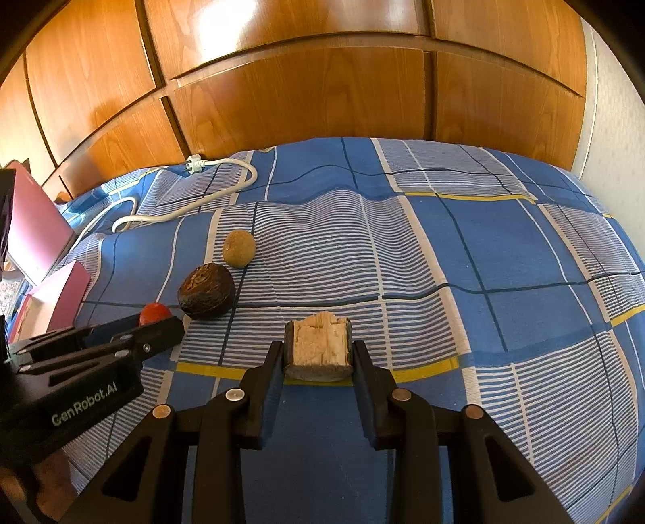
I need to know which of point (402, 293) and point (345, 184) is farther from the camera. Format: JSON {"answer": "point (345, 184)"}
What's the spatial distance between point (345, 184) and point (481, 257)? I need it in inches. Round it. Format: JSON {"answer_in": 5}
Let me know the depth of point (477, 314). I need it in inches. Round it. Format: JSON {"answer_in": 5}
Please estimate how far point (244, 291) lies from point (402, 293). I need it in inches. Round it. Format: JSON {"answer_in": 4}
Looking at this photo, is point (233, 156) or point (219, 290) farther from where the picture was taken? Format: JSON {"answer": "point (233, 156)"}
Is point (481, 257) at less than 3.7 inches from the camera? Format: JSON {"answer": false}
How far into the scene is point (244, 291), counting from the camera? I need it in inches. Round it. Format: JSON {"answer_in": 6}
Say how far point (219, 290) is from point (233, 156). I need it in inches. Round it. Format: JSON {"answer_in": 10}
